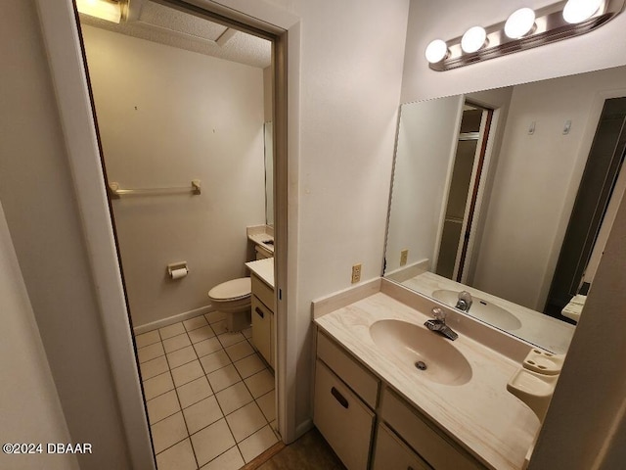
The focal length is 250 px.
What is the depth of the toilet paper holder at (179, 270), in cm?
232.6
